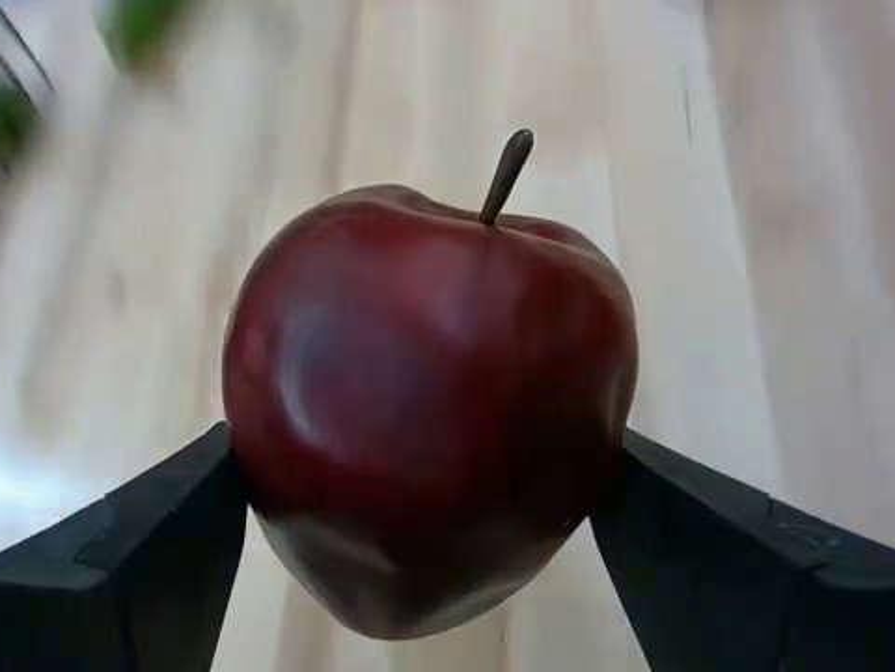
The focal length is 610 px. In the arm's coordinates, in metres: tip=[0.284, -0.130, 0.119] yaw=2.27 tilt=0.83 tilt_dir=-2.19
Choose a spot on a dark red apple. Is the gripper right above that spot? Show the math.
Dark red apple: pixel (431, 400)
Spot straight below the gripper: (419, 447)
Error right in the image: about 0.008 m
Error up in the image: about -0.004 m
Image right, in the arm's axes = (cos(yaw), sin(yaw)) = (cos(2.27), sin(2.27)) = (-0.644, 0.765)
Image up, in the arm's axes = (-sin(yaw), cos(yaw)) = (-0.765, -0.644)
Move = error right * image right + error up * image up = 0.008 * (-0.644, 0.765) + (-0.004) * (-0.765, -0.644) = (-0.002, 0.009) m
Goal = tip + move = (0.284, -0.130) + (-0.002, 0.009) = (0.282, -0.121) m
Length of the move = sqrt((-0.002)^2 + 0.009^2) = 0.009 m
Lined up (within 0.02 m)? 0.009 < 0.02, so yes
